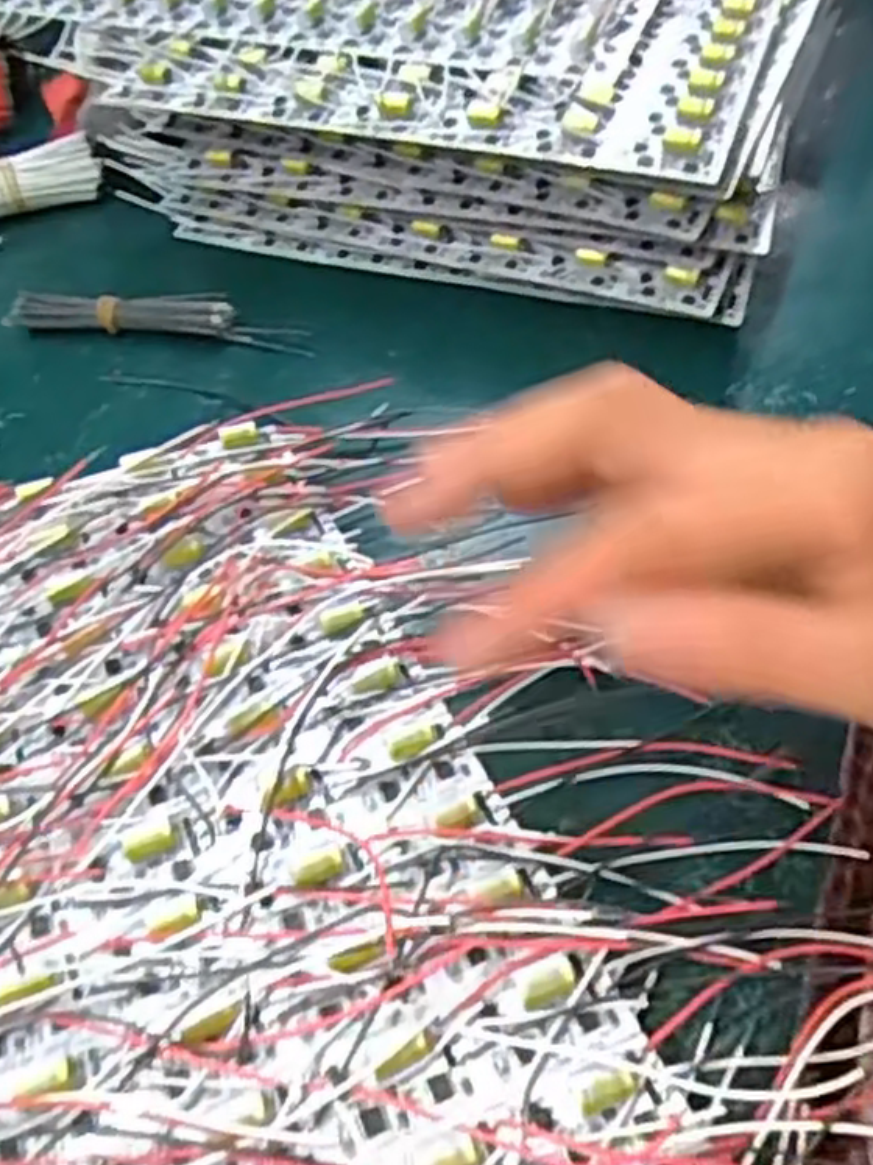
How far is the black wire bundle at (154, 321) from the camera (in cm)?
41.5
